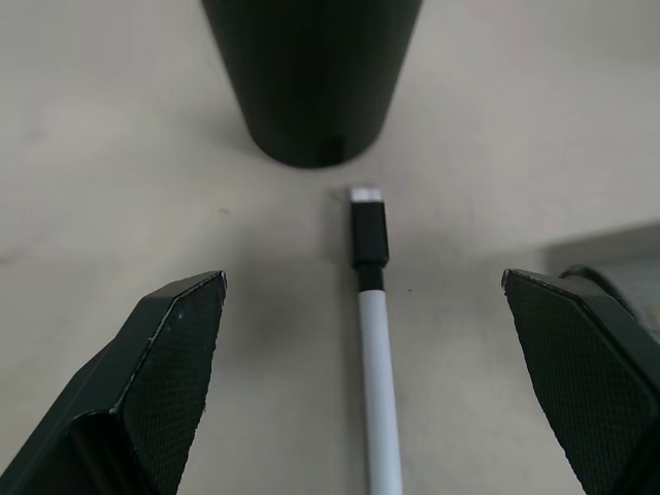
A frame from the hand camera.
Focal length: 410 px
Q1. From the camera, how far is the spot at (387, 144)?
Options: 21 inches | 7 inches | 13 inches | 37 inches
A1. 7 inches

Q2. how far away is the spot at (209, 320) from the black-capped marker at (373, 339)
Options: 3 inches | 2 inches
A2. 3 inches

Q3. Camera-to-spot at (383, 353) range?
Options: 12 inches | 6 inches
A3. 6 inches

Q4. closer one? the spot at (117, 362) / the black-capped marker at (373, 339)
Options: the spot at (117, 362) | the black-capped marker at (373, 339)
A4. the spot at (117, 362)

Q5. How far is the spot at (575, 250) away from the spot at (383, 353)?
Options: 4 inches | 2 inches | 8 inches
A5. 4 inches

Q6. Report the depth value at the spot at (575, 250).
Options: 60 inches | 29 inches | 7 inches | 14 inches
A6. 7 inches

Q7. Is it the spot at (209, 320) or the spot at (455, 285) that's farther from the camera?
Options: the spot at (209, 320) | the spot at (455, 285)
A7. the spot at (455, 285)

